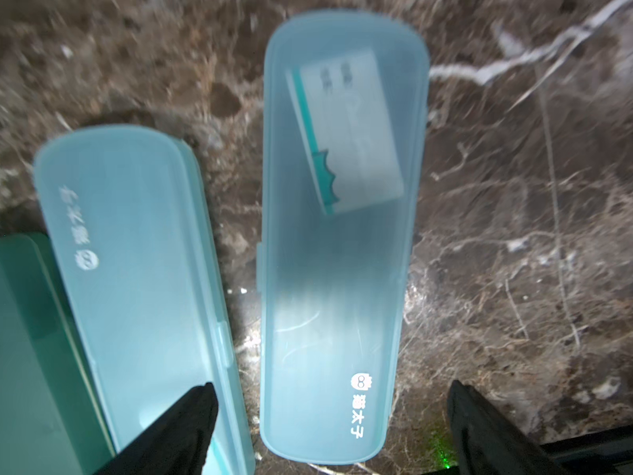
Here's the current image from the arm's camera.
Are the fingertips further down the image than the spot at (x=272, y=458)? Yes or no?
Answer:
no
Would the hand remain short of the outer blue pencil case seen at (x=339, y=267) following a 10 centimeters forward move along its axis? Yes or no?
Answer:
no
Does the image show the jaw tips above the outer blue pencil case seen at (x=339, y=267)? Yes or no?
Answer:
no
